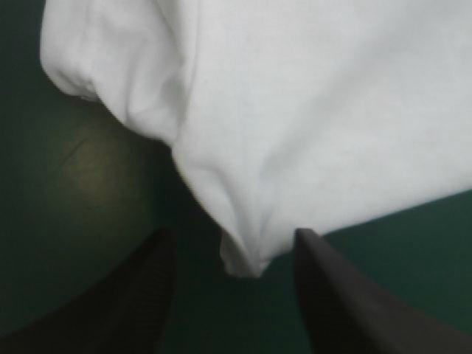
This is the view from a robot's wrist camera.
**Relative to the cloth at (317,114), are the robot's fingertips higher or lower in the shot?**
The robot's fingertips are lower in the shot.

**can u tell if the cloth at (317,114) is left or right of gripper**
I'd say right.

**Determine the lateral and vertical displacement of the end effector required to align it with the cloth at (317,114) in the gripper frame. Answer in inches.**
The gripper should go 1.2 in right and 1.5 in up.

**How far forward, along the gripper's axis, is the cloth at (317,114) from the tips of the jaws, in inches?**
It's 1.2 in.

